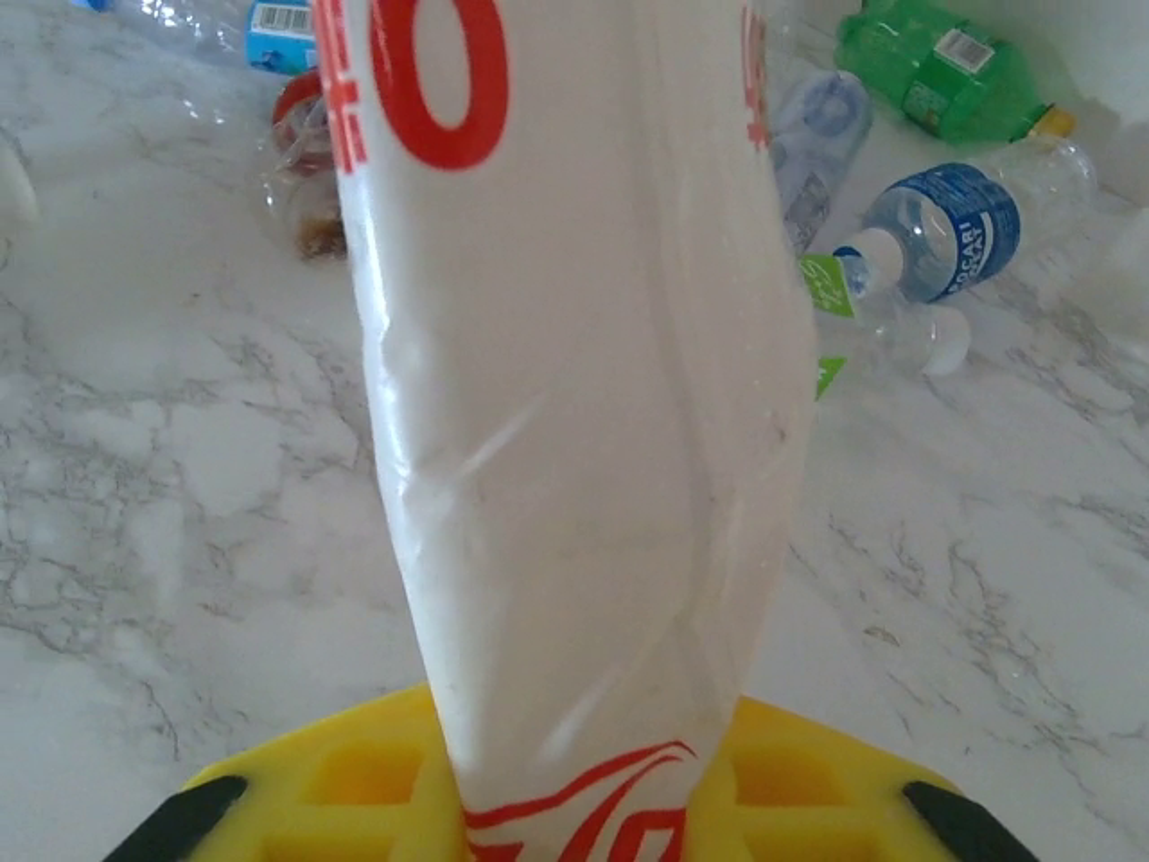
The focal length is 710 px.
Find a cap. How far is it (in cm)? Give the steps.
Position in the image: (952, 327)
Edge pixels: (945, 374), (952, 308)
Span in the image = sqrt((952 - 945)^2 + (374 - 308)^2) = 66 px
True span ≈ 3.0 cm
Distance from the camera = focal length * true span / span in the image = 710 * 3.0 / 66 = 32.3 cm
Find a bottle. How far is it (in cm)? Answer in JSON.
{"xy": [956, 79], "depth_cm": 43.6}
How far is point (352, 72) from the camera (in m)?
0.05
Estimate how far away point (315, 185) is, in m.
0.36
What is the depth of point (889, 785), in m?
0.06
